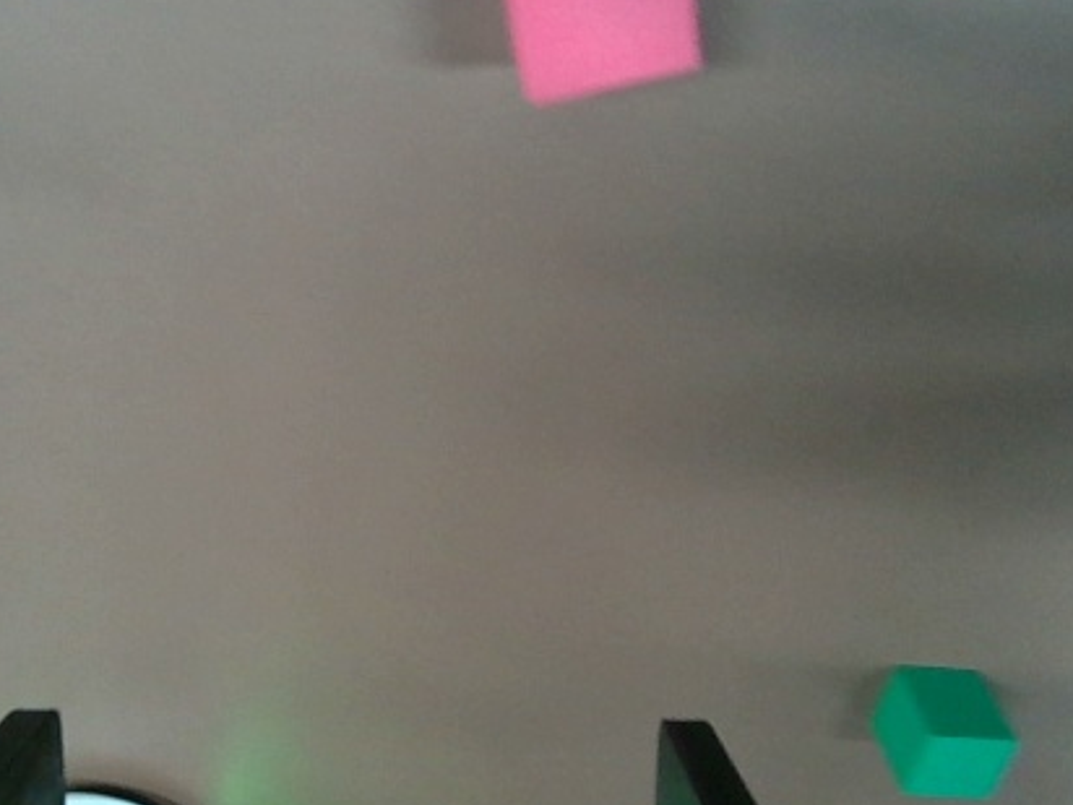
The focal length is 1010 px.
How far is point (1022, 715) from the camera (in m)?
0.59
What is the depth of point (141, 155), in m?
0.42
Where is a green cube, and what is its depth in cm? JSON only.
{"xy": [946, 735], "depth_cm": 53.3}
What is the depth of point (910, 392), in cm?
47.7
